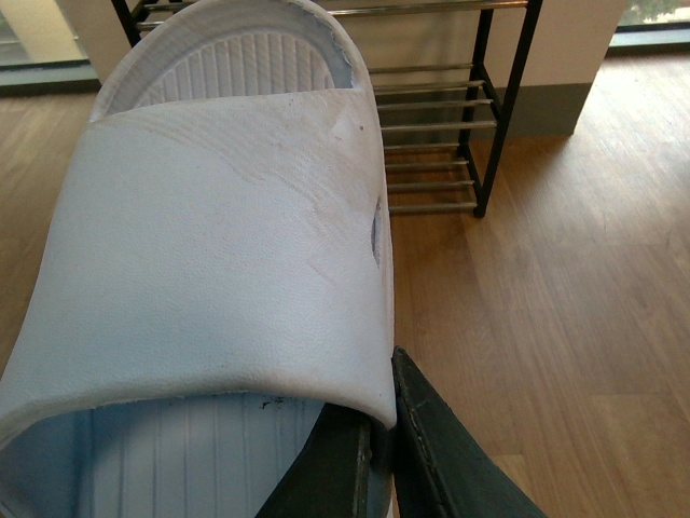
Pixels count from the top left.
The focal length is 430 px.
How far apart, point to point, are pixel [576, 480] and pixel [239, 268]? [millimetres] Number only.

564

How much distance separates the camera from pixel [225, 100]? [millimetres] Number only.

91

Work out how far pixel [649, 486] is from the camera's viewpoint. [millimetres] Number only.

484

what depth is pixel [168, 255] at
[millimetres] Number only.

74

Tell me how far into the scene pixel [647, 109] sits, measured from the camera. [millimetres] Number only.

957

